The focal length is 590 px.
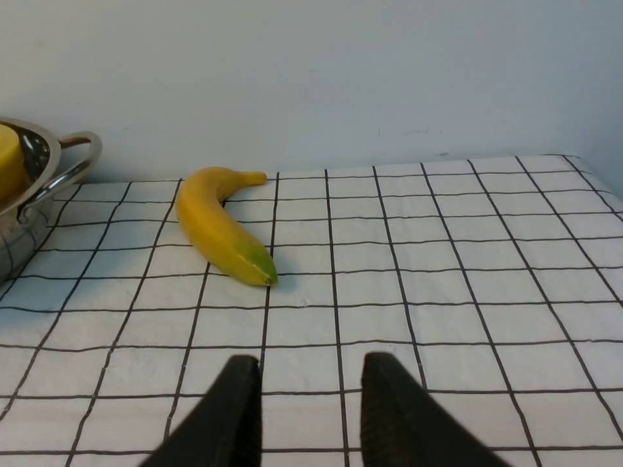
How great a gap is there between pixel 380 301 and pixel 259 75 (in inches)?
9.84

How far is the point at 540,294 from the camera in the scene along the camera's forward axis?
1.359 ft

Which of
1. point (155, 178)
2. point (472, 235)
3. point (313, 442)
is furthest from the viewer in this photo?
point (155, 178)

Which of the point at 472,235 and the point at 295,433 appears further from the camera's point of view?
the point at 472,235

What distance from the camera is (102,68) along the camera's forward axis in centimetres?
52.7

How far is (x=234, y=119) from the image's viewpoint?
0.56 m

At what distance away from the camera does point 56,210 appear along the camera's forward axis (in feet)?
1.75

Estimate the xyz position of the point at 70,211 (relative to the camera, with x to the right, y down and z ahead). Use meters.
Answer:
(-0.219, -0.020, 0.530)

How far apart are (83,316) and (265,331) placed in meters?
0.13

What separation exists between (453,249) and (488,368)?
5.11 inches

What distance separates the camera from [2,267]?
41.8 cm

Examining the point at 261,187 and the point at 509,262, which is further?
the point at 261,187

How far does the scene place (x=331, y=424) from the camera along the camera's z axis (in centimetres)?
32.1

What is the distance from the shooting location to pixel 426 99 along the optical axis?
566 mm

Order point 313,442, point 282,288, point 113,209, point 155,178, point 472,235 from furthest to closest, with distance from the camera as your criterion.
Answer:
point 155,178 → point 113,209 → point 472,235 → point 282,288 → point 313,442

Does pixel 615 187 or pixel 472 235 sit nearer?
pixel 472 235

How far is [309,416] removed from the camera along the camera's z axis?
1.069 feet

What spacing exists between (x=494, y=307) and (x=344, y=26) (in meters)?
0.28

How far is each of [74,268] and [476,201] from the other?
34.4 centimetres

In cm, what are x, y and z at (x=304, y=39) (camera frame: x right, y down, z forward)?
(-0.6, -17.2, 52.6)

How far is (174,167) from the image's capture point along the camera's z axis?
586 mm

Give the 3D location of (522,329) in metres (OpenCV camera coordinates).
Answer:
(0.136, 0.062, 0.385)

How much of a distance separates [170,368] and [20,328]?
0.385 ft
